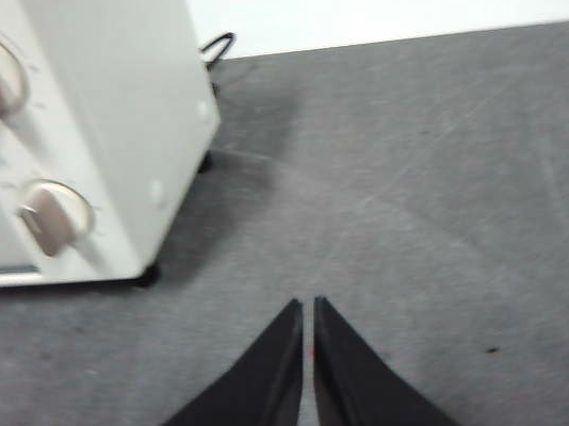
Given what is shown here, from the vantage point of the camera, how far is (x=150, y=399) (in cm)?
24.9

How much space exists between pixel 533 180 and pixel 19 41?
0.326 meters

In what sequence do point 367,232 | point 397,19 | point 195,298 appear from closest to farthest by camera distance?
1. point 195,298
2. point 367,232
3. point 397,19

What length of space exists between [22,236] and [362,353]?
0.797 feet

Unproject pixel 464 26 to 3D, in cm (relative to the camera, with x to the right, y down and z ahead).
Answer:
(24.2, -25.2, 63.3)

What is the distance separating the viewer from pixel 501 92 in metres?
0.469

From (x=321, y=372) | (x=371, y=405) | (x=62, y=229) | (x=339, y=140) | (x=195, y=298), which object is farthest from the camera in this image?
(x=339, y=140)

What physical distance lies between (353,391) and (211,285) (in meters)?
0.238

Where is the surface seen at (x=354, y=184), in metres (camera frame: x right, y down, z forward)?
(0.055, -0.022, 0.377)

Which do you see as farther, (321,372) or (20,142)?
(20,142)

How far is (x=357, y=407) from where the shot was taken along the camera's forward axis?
0.243ft

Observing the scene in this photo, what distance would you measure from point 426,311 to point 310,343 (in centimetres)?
6.6

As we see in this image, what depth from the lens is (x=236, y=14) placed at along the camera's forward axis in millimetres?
653

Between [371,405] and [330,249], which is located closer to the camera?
[371,405]

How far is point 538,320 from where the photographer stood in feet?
0.809

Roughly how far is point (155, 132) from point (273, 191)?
11.6 centimetres

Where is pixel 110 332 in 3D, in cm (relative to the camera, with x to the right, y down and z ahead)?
(-10.2, 7.0, 29.1)

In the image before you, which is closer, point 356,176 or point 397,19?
point 356,176

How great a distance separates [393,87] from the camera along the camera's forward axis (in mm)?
520

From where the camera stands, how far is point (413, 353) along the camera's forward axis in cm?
24.4

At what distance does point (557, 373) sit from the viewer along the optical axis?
22.1 centimetres

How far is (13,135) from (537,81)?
0.464 m

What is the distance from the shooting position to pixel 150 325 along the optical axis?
0.954 ft
